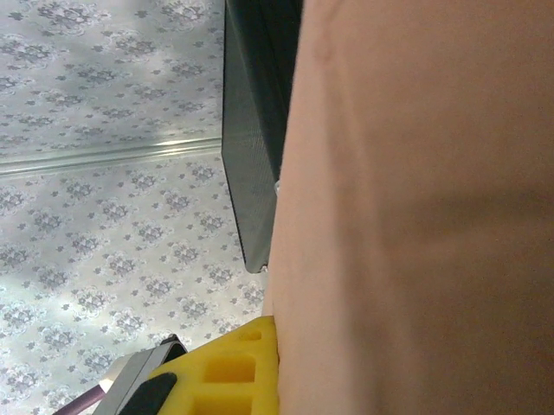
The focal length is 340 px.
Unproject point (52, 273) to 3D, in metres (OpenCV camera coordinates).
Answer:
(-0.449, 0.131, 0.665)

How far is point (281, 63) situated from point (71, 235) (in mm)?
634

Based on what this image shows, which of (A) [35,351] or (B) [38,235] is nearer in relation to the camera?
(A) [35,351]

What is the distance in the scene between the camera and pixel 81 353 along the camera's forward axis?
2.123 feet

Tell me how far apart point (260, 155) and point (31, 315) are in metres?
0.66

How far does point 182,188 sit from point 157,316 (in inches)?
10.88

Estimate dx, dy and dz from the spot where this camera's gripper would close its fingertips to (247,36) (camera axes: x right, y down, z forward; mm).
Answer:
(-25, -165, 162)

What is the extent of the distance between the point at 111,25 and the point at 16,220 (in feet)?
1.60

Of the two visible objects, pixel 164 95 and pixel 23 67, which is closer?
pixel 23 67

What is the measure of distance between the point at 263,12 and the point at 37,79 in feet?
1.28

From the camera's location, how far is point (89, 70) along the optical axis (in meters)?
0.47

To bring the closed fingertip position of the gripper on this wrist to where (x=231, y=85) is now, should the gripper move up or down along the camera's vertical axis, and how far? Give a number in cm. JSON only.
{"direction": "up", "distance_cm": 15.4}

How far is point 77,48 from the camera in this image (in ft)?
1.41

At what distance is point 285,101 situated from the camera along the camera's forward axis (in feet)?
0.77

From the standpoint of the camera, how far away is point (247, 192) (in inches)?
13.45

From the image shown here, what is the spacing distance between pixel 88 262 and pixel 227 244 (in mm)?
282

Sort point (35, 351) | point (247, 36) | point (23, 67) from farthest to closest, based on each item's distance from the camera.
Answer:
point (35, 351)
point (23, 67)
point (247, 36)

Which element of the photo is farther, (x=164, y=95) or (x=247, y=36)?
(x=164, y=95)

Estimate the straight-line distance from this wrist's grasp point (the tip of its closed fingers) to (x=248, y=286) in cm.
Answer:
65.8

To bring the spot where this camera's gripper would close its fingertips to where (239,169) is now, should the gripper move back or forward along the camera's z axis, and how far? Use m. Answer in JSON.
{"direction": "forward", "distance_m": 0.274}

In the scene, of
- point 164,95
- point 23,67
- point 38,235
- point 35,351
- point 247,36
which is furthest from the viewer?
point 38,235

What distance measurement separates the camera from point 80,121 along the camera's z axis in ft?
1.96

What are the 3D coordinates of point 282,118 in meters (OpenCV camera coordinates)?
(0.003, -0.060, 0.229)

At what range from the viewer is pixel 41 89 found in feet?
1.62

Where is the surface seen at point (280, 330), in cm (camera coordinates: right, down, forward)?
(0.1, 2.9, 7.9)

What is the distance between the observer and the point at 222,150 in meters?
0.50

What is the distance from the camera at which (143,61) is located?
478 mm
